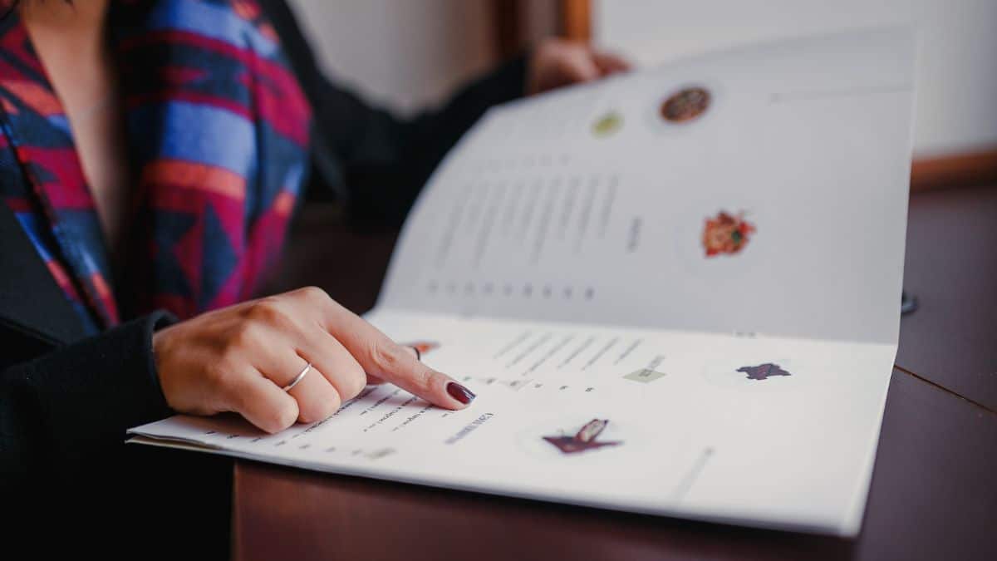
- Tell me how far into the scene the surface at (941, 449) sits, measured from the camera. Reply in plain English.
- I'd estimate 10.9 inches.
- Say the depth of the open menu at pixel (651, 293). Reply in plain English.
- Close to 16.2 inches.
- depth of the surface at (53, 49)
Reply in plain English.
- 21.0 inches from the camera.
- Determine whether the surface at (434, 258) or the surface at (719, 238) is closer to the camera. Reply in plain English.
- The surface at (719, 238) is the nearer one.
- Find the real distance, not the image one, between the open menu at pixel (651, 293) and the surface at (53, 49). Reply in plain English.
- 15.3 inches
